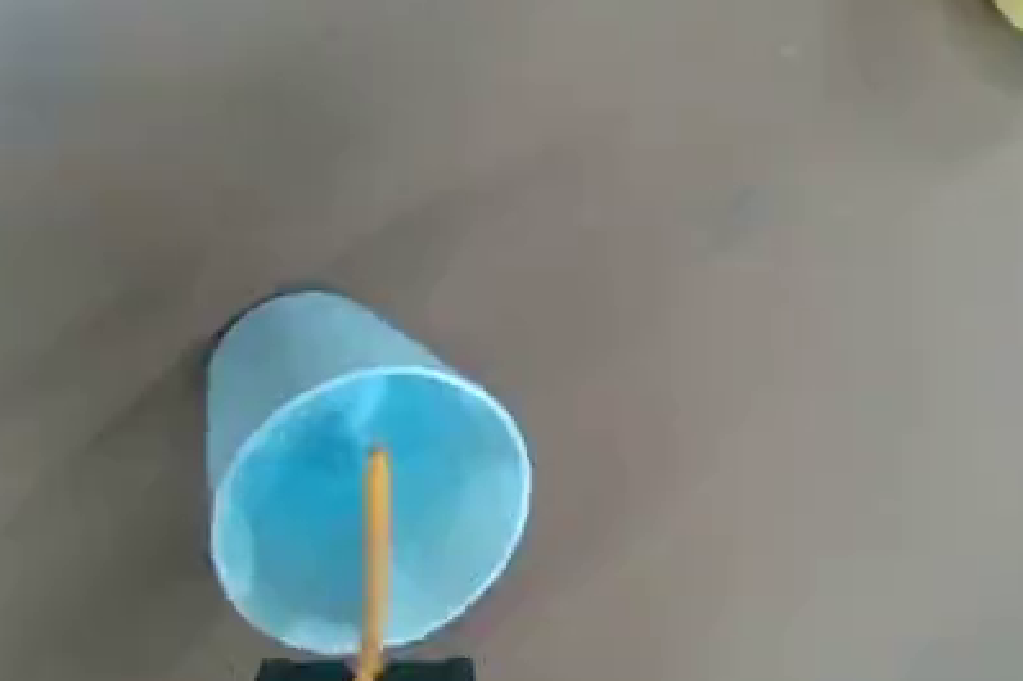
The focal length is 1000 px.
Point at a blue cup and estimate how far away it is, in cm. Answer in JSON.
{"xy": [317, 384], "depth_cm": 19.7}
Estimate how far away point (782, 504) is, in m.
0.382
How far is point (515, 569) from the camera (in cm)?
35.1
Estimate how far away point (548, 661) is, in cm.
37.3
